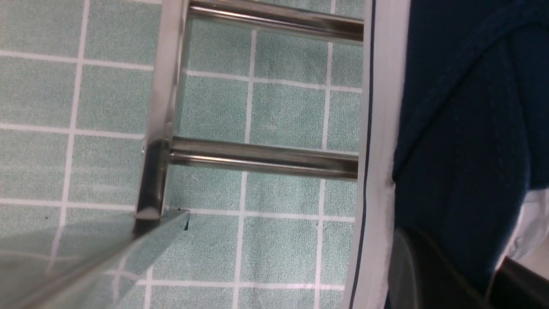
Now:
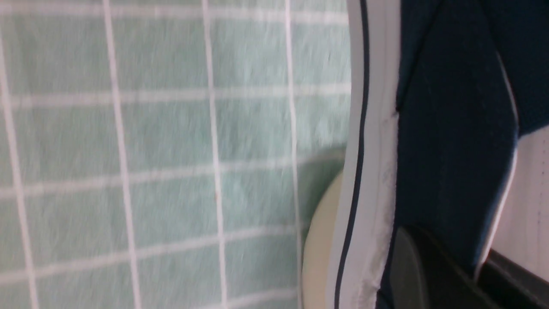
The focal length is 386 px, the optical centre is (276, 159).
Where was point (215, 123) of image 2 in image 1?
out of view
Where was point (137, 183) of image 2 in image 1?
out of view
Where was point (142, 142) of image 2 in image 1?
out of view
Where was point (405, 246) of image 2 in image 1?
on the gripper
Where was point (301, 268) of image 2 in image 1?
out of view
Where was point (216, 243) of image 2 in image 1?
out of view
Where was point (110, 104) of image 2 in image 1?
out of view
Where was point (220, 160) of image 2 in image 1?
out of view
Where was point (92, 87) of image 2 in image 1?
out of view
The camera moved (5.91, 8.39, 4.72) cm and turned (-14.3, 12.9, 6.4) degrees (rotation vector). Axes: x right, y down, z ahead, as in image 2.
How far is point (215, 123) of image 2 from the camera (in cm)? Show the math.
In image 1: out of view, so can't triangulate
Depth by eye ≈ 21.6 cm
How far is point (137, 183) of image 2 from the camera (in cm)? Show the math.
In image 1: out of view, so can't triangulate
Depth by eye ≈ 20.5 cm
